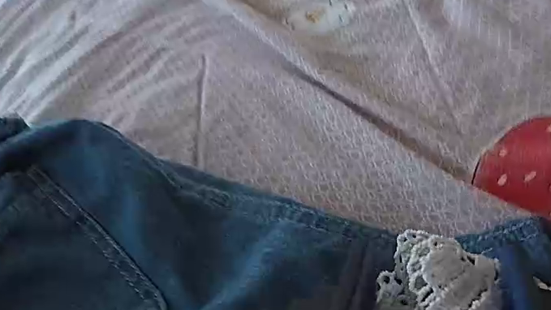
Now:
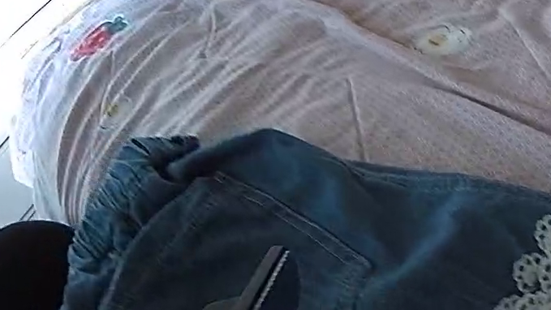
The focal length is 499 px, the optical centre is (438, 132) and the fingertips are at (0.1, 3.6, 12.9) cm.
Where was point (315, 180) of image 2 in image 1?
[117, 193]
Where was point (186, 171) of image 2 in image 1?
[2, 162]
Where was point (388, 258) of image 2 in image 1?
[185, 302]
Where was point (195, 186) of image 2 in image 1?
[3, 184]
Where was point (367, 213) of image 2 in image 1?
[173, 238]
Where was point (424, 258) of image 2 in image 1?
out of view
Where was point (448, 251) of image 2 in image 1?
[247, 306]
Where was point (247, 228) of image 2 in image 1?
[50, 241]
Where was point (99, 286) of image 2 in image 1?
out of view
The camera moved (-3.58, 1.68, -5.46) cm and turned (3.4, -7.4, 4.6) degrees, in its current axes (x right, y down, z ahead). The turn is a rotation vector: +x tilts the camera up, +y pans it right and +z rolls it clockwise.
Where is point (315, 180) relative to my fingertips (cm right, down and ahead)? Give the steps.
In image 1: (117, 193)
Lens distortion: too large to triangulate
Depth by eye ≈ 21.4 cm
Right of the camera = (x − centre x) × depth ÷ focal length = (315 − 438) × 21.4 ÷ 499 = -5.3 cm
Down from the camera = (y − centre y) × depth ÷ focal length = (180 − 132) × 21.4 ÷ 499 = 2.1 cm
From the fingertips = (right, down, depth) − fingertips = (-5.3, 2.1, 21.4) − (0.1, 3.6, 12.9) = (-5.4, -1.5, 8.5) cm
Would closing now pinch that exact spot? no
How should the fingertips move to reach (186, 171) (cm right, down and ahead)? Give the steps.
In image 1: (2, 162)
Lens distortion: too large to triangulate
Depth by eye ≈ 22.0 cm
Right of the camera ≈ -12.2 cm
Down from the camera ≈ 1.9 cm
From the fingertips = (right, down, depth) − fingertips = (-12.2, 1.9, 22.0) − (0.1, 3.6, 12.9) = (-12.3, -1.7, 9.1) cm
Would closing now pinch that exact spot? no
